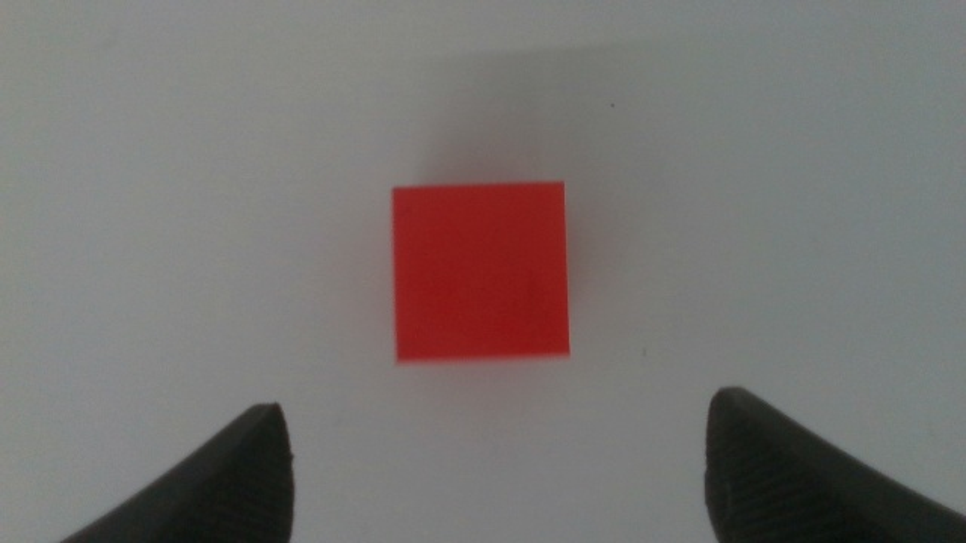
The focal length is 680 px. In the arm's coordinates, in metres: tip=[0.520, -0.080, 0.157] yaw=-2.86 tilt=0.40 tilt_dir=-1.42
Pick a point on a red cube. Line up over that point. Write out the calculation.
Red cube: at (482, 272)
Going straight down, the gripper lands at: (478, 369)
Offset right in the image ≈ -0.001 m
Offset up in the image ≈ 0.034 m
Image right, in the arm's axes = (cos(yaw), sin(yaw)) = (cos(-2.86), sin(-2.86)) = (-0.961, -0.278)
Image up, in the arm's axes = (-sin(yaw), cos(yaw)) = (0.278, -0.961)
Move = offset right × image right + offset up × image up = -0.001 × (-0.961, -0.278) + 0.034 × (0.278, -0.961) = (0.010, -0.032) m
Goal = tip + move = (0.520, -0.080) + (0.010, -0.032) = (0.530, -0.112) m
Distance to move = √(0.010² + (-0.032)²) = 0.034 m
Lined up already (within 0.02 m)? 0.034 ≥ 0.02, so no
